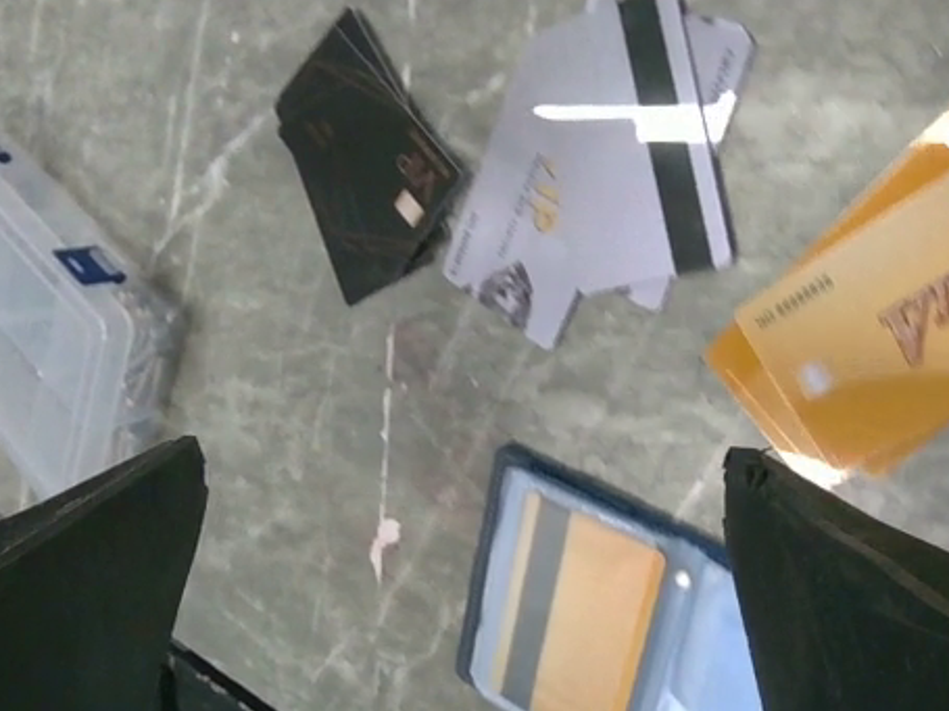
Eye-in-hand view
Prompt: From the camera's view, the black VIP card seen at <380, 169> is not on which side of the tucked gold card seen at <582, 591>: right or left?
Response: right

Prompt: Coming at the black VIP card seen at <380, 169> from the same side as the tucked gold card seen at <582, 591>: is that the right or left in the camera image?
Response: right

